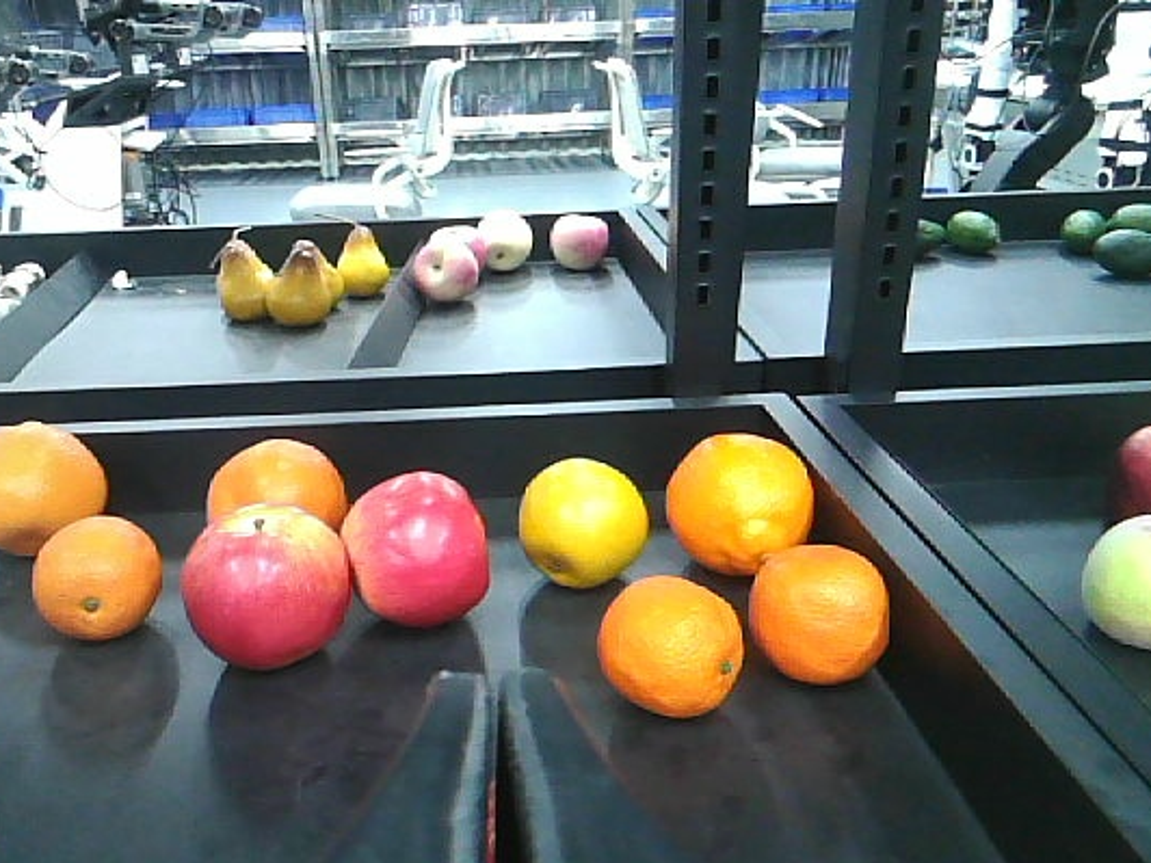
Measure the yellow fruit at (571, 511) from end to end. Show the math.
True span ≈ 8.2 cm
Opposite edges: (536, 476), (626, 566)
Span in the image = √((626 - 536)² + (566 - 476)²) = 127 px
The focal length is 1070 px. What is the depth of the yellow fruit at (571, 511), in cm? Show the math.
Depth = focal length × true span / span in the image = 1070 × 8.2 / 127 = 69.1 cm
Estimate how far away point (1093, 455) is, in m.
0.82
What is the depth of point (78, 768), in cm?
55.4
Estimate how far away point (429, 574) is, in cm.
62.2
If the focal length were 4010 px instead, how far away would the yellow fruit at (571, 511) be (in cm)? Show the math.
Depth = focal length × true span / span in the image = 4010 × 8.2 / 127 = 258.9 cm
